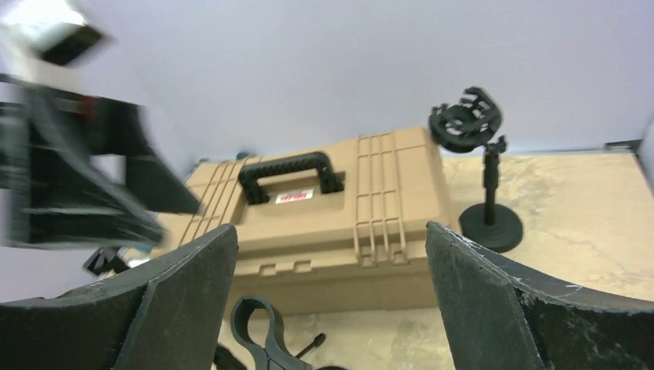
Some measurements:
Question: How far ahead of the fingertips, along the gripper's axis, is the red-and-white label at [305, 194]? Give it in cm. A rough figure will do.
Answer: 26 cm ahead.

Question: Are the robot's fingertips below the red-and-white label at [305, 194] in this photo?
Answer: Yes.

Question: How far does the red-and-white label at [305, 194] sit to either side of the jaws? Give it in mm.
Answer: Something like 39 mm left.

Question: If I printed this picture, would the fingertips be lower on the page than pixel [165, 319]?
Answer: No.

